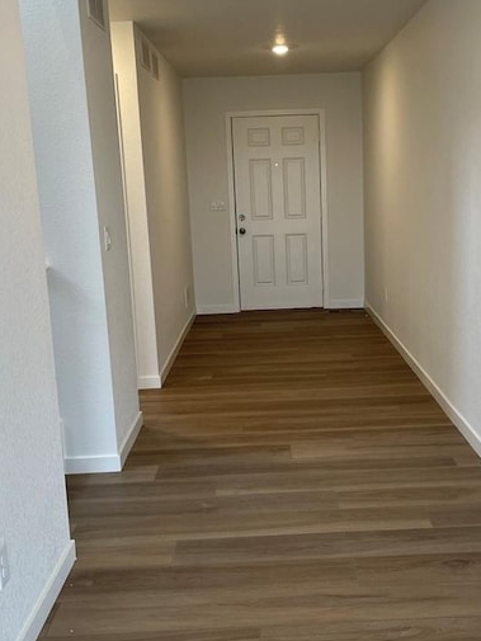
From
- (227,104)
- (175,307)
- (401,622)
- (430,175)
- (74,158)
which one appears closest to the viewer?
(401,622)

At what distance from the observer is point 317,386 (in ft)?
16.6

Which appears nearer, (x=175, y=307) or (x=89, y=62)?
(x=89, y=62)

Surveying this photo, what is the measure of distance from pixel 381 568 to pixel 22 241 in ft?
5.41

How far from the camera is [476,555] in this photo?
8.89 feet

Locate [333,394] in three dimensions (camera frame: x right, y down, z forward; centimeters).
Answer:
(60, 47, 488)

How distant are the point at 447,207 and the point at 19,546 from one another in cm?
293

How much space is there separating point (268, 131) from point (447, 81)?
3733mm

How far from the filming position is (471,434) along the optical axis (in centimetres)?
382

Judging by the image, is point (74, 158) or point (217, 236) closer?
point (74, 158)

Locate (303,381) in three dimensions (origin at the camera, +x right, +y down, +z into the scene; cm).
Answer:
(44, 42, 521)

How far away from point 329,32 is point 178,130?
6.82ft

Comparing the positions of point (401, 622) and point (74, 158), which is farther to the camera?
point (74, 158)

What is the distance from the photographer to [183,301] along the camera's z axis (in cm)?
681

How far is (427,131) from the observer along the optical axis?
183 inches

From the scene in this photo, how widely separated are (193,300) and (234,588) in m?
5.26

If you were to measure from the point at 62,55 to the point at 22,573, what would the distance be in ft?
7.42

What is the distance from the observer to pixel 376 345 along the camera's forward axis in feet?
20.2

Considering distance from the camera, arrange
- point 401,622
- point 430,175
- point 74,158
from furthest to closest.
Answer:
point 430,175, point 74,158, point 401,622

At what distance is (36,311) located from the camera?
8.30ft

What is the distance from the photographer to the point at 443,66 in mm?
4189

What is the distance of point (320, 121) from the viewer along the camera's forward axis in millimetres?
7658

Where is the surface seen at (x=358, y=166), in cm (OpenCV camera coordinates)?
(119, -154, 770)
